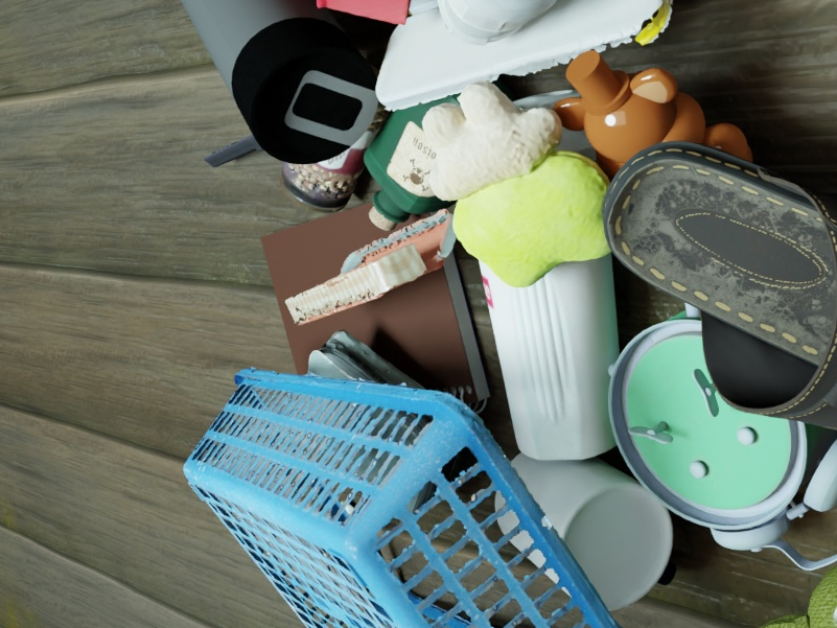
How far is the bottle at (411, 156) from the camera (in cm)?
64.4
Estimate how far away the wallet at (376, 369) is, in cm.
72.1
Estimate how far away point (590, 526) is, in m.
0.575
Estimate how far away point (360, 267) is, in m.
0.629
